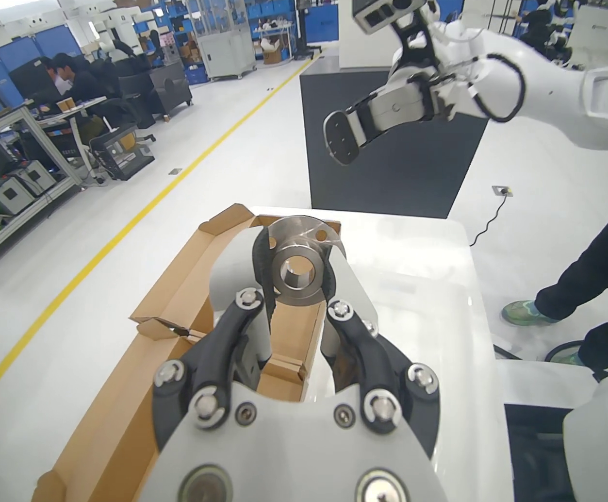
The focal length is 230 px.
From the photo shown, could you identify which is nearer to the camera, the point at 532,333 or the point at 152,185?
the point at 532,333

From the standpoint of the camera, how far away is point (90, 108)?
2278 mm

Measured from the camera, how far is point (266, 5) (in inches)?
198.60

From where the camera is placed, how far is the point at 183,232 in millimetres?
1746

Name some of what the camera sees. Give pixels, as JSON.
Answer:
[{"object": "flange", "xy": [295, 277]}]

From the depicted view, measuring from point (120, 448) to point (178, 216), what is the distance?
1858 mm

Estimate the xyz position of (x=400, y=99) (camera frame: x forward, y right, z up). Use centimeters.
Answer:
(25.6, 10.7, 16.8)

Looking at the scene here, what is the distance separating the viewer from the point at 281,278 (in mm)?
131

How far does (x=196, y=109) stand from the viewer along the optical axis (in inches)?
153.11

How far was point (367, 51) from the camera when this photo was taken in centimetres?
85.6

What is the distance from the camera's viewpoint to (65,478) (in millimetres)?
347

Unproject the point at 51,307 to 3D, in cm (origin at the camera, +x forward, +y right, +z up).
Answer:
(136.4, -167.2, -37.1)

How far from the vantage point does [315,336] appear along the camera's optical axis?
1.258ft

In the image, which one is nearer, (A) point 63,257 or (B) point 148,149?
(A) point 63,257

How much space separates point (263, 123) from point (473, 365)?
3.444m

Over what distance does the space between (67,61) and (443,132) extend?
371.1 centimetres

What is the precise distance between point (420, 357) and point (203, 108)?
480.1 centimetres

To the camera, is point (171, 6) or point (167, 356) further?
point (171, 6)
